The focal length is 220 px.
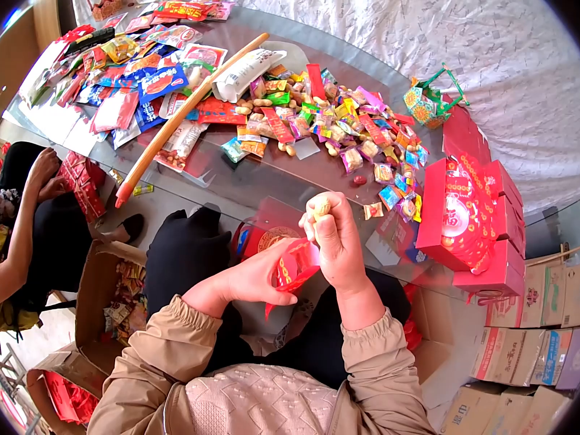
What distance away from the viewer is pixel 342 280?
265mm

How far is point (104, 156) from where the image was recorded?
762 millimetres

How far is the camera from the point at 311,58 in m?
0.744

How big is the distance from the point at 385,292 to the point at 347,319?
0.683ft

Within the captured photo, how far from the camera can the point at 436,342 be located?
28.02 inches

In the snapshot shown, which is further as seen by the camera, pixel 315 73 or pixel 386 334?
pixel 315 73

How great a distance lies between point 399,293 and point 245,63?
0.645m

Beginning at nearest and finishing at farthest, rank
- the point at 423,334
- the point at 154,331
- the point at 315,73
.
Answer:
the point at 154,331 → the point at 315,73 → the point at 423,334

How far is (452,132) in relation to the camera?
0.669m

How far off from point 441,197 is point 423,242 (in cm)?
12.7

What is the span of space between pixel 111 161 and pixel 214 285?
923mm

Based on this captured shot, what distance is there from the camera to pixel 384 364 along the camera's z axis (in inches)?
10.55

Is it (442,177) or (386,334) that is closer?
(386,334)

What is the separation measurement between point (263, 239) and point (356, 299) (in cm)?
38.2

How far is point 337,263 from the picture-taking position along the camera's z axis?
25.8 centimetres

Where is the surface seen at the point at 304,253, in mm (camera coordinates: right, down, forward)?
(23, 57, 352)

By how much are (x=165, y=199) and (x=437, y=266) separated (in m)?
1.098

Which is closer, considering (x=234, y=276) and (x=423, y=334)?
(x=234, y=276)

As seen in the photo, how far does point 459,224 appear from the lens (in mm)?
476

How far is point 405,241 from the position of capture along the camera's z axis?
1.105 metres

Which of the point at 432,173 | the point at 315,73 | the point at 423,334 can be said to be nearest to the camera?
the point at 315,73

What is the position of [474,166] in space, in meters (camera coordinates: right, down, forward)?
(0.546, -0.154, 0.479)

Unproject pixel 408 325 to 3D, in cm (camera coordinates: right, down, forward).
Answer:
(53.0, 47.7, 81.0)
